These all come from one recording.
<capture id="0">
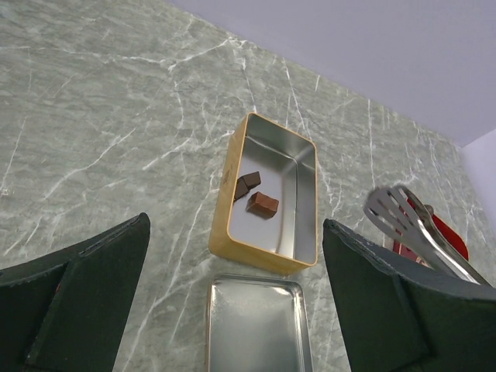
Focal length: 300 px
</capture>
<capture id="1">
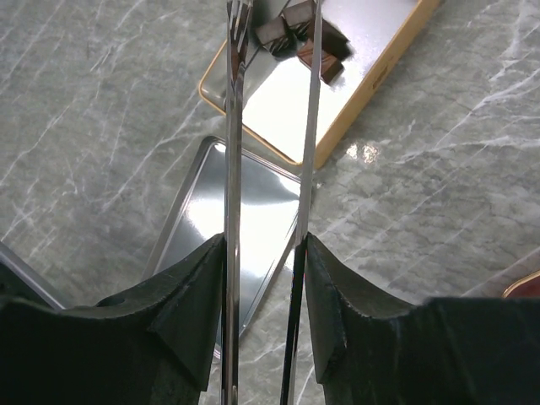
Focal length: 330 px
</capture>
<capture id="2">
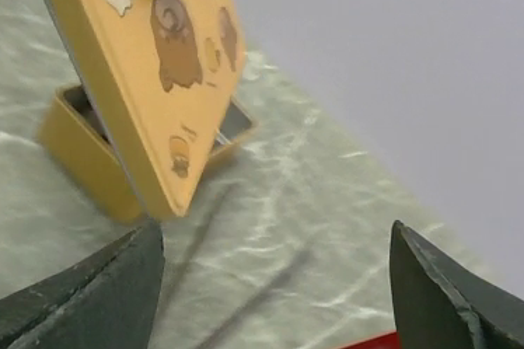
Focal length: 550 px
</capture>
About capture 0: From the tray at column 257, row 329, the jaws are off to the left as seen in the photo.
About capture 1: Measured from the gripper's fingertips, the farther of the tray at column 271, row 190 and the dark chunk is the dark chunk.
